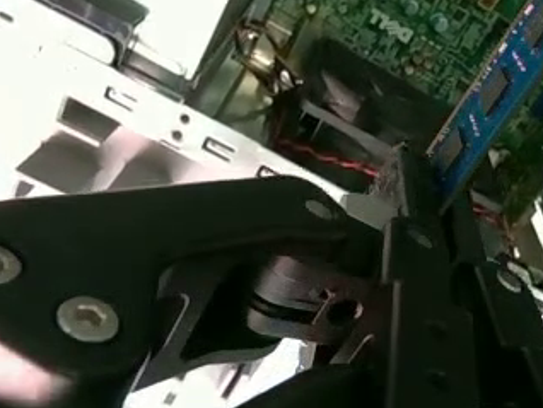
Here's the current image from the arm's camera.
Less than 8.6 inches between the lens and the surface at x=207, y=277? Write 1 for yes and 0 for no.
1
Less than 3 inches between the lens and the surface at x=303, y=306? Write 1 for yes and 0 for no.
0
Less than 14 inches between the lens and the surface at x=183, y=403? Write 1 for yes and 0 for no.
0
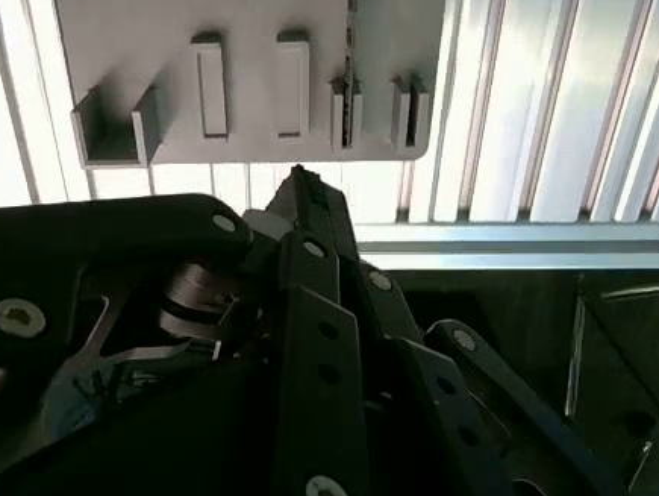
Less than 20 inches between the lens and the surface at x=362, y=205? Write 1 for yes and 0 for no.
1
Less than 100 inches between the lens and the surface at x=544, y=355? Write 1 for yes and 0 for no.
1
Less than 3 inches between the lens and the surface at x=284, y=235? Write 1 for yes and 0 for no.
0
